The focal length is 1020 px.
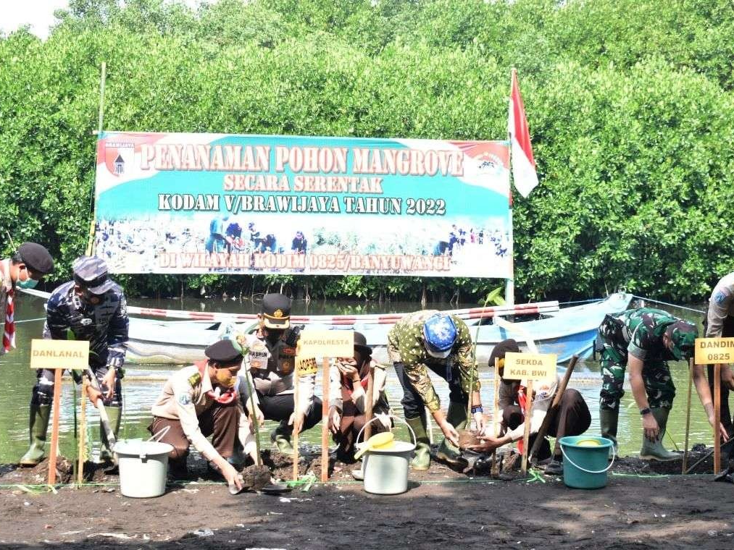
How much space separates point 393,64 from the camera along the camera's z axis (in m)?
26.7

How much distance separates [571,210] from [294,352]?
1625 centimetres

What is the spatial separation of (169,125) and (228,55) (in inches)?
215

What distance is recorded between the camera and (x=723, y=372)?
804cm

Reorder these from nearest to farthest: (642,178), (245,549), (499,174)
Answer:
(245,549) < (499,174) < (642,178)

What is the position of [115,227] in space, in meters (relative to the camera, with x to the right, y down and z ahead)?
(-3.83, -0.72, 15.38)

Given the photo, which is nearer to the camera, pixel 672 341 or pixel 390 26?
pixel 672 341

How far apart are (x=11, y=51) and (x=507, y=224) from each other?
18.4m

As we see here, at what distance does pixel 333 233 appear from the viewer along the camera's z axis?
16.1 metres

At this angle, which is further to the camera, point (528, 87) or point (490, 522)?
point (528, 87)

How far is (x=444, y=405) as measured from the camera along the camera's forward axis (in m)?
11.7

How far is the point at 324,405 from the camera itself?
289 inches

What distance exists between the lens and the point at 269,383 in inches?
327

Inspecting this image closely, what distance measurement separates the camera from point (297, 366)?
7.48 meters

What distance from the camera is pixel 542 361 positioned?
7288 millimetres

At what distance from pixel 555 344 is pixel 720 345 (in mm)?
7943

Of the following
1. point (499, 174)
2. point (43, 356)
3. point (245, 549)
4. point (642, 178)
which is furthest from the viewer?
point (642, 178)

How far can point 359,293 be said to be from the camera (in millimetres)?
23642

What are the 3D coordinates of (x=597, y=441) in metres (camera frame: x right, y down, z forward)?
(1.60, 1.16, 7.10)

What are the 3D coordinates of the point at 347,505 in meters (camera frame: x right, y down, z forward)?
(-0.13, 1.53, 6.75)

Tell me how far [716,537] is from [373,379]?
2821 millimetres

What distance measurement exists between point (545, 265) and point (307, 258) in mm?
9134

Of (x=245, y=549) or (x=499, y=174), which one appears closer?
(x=245, y=549)
